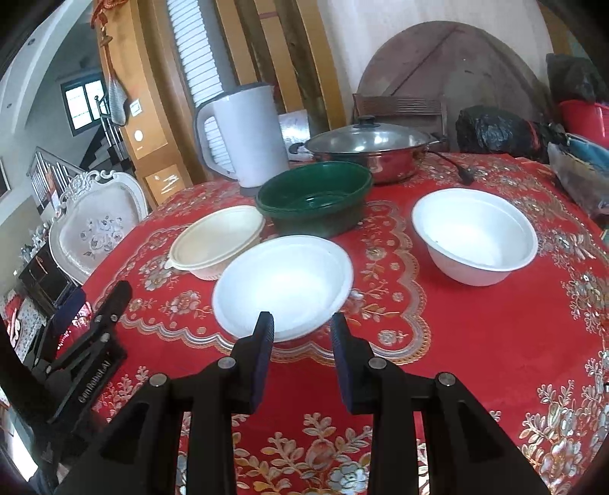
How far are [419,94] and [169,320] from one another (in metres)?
1.165

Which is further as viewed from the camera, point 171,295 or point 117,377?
point 171,295

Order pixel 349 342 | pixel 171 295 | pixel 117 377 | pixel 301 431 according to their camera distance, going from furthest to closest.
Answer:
pixel 171 295, pixel 117 377, pixel 301 431, pixel 349 342

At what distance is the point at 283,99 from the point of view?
0.852m

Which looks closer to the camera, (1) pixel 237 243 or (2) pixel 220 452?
(2) pixel 220 452

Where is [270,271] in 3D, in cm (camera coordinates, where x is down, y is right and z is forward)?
(1.4, -3.4, 25.8)

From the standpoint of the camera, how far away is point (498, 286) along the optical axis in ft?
0.623

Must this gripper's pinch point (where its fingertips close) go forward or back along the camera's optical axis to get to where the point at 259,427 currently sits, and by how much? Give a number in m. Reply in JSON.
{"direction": "forward", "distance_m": 0.020}

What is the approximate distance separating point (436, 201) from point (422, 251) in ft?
0.210

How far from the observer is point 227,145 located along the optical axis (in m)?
0.452

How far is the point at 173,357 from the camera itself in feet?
0.710

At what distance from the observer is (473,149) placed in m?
0.561

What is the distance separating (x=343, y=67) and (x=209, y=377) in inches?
46.76

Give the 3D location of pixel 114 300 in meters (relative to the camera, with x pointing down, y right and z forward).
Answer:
(0.031, -0.138, 0.130)

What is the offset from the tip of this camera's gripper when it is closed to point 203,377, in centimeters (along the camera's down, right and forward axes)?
(0.5, -3.6, -5.9)

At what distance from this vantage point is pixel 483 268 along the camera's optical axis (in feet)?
0.489

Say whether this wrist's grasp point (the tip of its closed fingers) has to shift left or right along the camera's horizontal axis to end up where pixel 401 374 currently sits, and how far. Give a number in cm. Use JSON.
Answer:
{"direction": "right", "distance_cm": 3.4}

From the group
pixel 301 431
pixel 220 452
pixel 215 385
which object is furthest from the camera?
pixel 301 431

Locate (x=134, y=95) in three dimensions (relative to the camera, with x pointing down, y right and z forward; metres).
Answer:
(-0.853, -0.879, 0.762)

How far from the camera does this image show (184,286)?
31.0 cm

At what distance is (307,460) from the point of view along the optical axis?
0.402 ft

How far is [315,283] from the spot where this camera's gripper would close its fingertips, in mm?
120

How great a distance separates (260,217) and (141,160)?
1239 millimetres

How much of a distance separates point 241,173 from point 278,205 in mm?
179

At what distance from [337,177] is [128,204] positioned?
0.845 meters

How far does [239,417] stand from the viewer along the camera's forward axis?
0.158 metres

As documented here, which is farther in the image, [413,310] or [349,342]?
[413,310]
